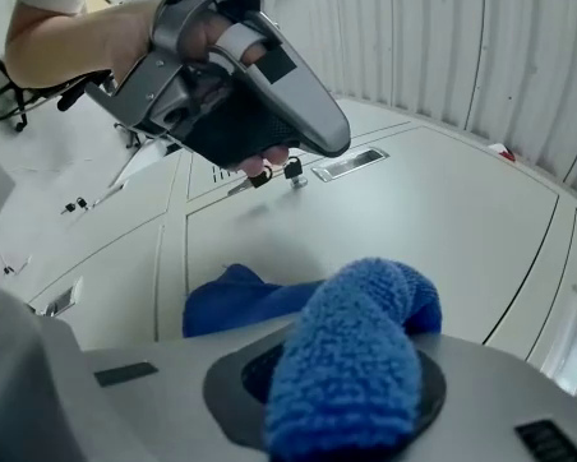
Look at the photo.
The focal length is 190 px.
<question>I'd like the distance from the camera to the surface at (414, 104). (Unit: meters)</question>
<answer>1.14 m</answer>
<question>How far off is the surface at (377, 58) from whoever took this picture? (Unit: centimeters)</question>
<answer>121 cm</answer>
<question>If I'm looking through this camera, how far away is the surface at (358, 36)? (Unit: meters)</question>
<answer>1.24 m</answer>
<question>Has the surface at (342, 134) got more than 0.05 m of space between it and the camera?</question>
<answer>yes</answer>
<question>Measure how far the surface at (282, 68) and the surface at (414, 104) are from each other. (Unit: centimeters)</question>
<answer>171 cm</answer>
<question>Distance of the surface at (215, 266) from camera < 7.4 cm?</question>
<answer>no</answer>
